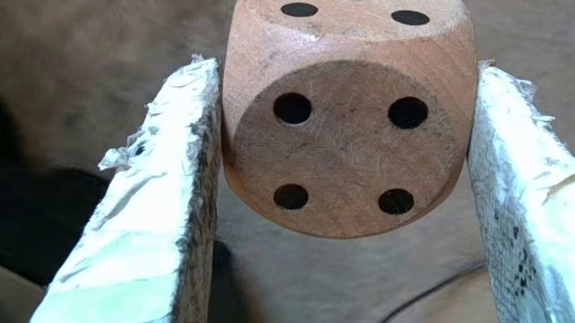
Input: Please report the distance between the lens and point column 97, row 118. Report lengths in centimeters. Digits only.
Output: 55.6
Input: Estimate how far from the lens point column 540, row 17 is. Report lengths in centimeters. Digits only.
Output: 49.0
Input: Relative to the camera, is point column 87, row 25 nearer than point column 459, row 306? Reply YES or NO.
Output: YES.
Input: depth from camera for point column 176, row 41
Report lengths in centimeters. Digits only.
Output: 51.6
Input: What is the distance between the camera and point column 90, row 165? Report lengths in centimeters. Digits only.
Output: 58.0
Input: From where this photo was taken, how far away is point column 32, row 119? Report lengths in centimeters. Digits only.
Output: 56.0
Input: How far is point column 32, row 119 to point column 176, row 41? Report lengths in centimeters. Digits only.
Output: 17.1
